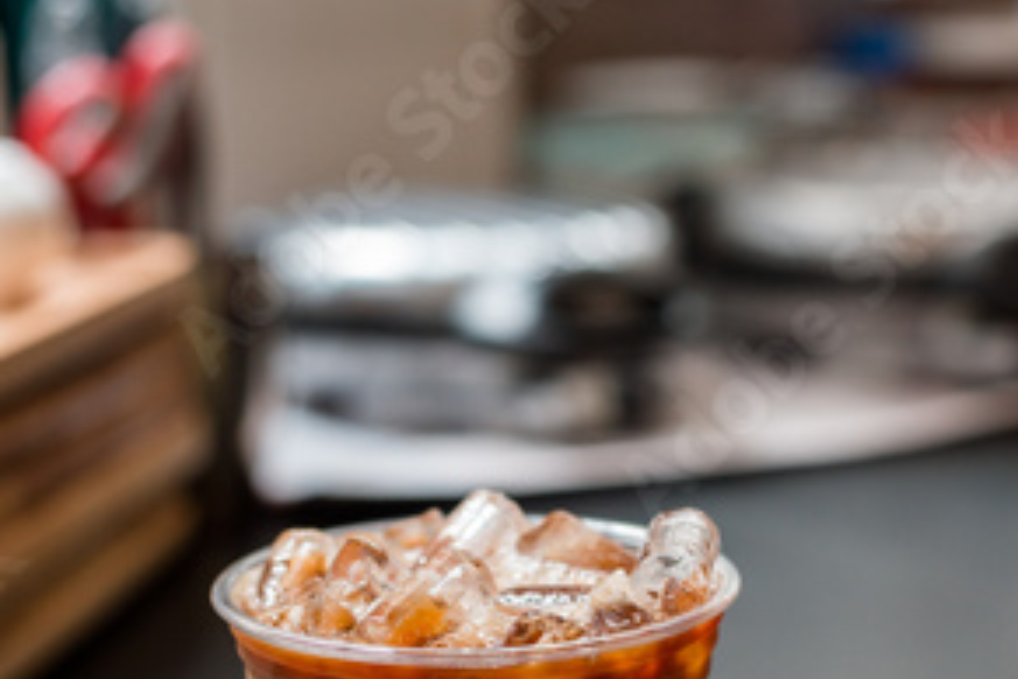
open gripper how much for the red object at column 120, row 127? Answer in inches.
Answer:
It measures about 2.7 in.
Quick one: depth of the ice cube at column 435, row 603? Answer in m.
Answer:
Estimated at 0.534 m.
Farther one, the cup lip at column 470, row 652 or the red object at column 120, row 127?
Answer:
I'd go with the red object.
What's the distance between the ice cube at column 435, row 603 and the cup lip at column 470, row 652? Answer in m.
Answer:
Just about 0.020 m.
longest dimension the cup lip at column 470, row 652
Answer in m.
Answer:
I make the cup lip at column 470, row 652 about 0.090 m.
